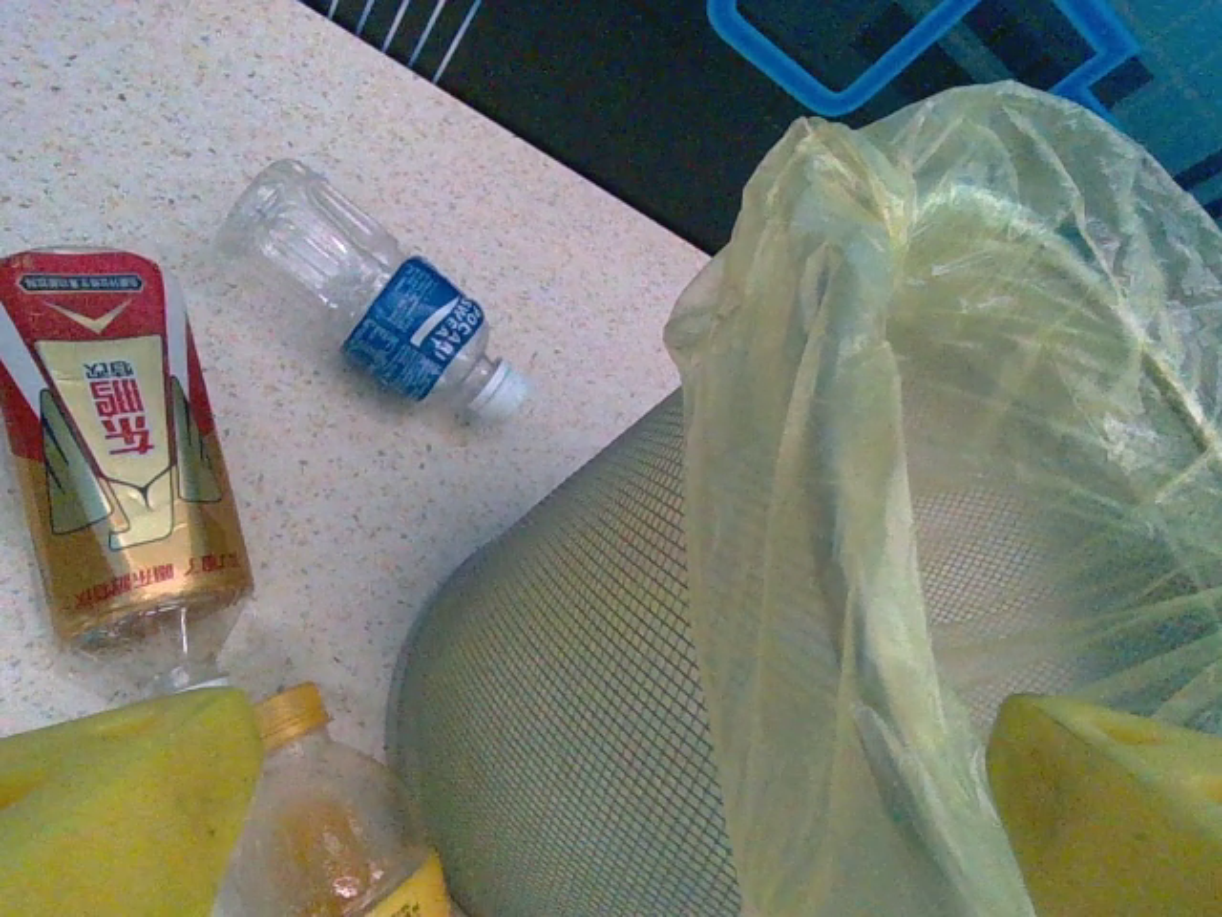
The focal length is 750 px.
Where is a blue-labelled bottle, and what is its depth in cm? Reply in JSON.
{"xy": [382, 318], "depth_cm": 35.2}
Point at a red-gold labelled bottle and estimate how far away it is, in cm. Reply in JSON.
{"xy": [125, 451], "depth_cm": 25.7}
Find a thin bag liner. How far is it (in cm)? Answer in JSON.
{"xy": [860, 384], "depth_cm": 11.9}
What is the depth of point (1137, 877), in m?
0.068
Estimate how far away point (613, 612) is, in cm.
20.2
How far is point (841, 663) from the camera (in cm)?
10.9
